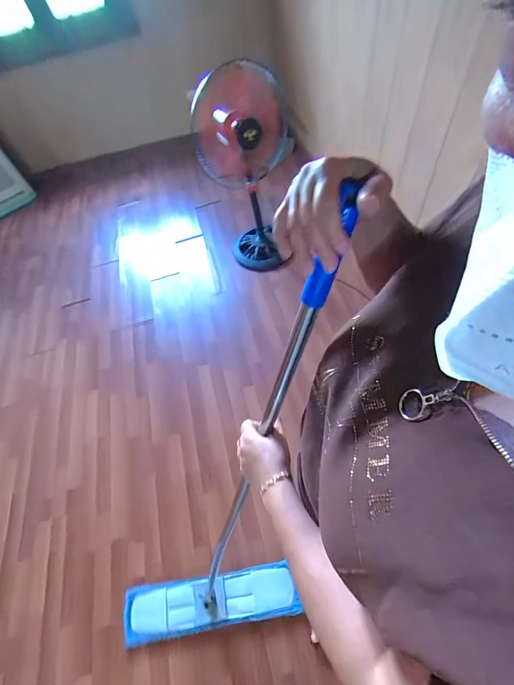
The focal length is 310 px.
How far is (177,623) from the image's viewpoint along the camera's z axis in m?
1.040

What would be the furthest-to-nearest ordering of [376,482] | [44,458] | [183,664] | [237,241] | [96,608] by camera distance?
[237,241], [44,458], [96,608], [183,664], [376,482]

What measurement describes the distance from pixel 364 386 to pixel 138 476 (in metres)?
1.269

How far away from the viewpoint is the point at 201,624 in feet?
3.369

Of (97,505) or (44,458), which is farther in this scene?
(44,458)

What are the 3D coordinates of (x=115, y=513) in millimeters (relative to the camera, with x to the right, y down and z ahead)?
(-552, 666, 1212)

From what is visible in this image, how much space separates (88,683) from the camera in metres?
1.042

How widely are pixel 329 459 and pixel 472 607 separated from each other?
0.432 feet

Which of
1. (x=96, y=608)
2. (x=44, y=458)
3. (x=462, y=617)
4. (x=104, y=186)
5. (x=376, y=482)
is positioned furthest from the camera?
(x=104, y=186)

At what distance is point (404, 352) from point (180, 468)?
1.283m

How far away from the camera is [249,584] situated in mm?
1070

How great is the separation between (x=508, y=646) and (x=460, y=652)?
2.4 centimetres

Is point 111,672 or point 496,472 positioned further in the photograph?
point 111,672

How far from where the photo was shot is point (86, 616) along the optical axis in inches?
43.75

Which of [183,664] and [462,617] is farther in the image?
[183,664]

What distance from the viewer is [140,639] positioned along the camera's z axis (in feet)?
3.403

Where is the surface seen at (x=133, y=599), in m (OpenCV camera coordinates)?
(-0.437, 0.911, 1.100)

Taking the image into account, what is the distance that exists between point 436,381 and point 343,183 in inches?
7.02

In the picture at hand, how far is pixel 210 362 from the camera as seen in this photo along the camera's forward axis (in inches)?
62.36

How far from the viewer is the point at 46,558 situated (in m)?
1.199

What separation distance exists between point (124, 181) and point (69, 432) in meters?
1.660

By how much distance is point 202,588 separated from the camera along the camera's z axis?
108.4cm

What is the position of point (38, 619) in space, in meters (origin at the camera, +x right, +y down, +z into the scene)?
(-0.768, 0.976, 1.095)
